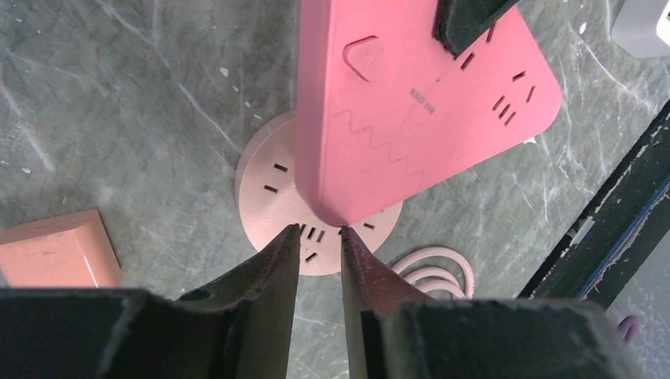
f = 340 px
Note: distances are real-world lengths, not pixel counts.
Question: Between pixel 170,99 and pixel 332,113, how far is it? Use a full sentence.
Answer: The Euclidean distance from pixel 332,113 to pixel 170,99 measures 10.9 cm.

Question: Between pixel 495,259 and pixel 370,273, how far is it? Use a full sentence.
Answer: The Euclidean distance from pixel 370,273 to pixel 495,259 measures 25.3 cm.

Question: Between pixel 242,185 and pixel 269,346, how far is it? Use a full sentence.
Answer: The Euclidean distance from pixel 269,346 to pixel 242,185 measures 11.3 cm.

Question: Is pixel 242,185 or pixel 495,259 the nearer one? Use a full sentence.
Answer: Comparing pixel 242,185 and pixel 495,259, the smaller distance from the camera belongs to pixel 242,185.

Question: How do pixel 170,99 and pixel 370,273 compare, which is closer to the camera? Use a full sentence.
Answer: Of pixel 170,99 and pixel 370,273, the one in front from the camera's view is pixel 370,273.

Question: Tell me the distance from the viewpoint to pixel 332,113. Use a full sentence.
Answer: The distance between the camera and pixel 332,113 comes out to 12.1 cm.

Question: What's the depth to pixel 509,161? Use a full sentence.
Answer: The depth at pixel 509,161 is 27.3 cm.

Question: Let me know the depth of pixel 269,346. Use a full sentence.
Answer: The camera sees pixel 269,346 at a depth of 7.9 cm.

